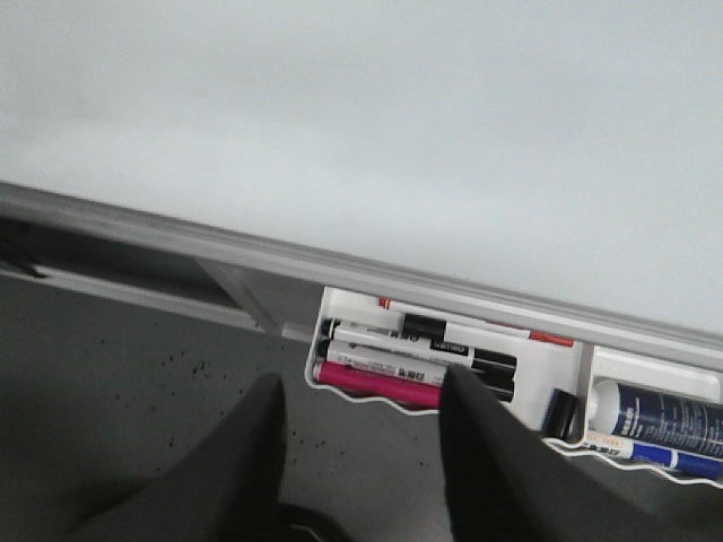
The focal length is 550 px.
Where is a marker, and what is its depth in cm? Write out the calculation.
Pixel: (443, 352)
Opposite edges: (322, 327), (515, 367)
Size in the image = √((515 − 322)² + (367 − 327)²) = 197 px
True size ≈ 14.5 cm
Depth = focal length × true size / size in the image = 550 × 14.5 / 197 = 40.5 cm
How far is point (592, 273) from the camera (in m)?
0.249
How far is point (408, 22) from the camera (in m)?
0.202
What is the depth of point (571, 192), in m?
0.228
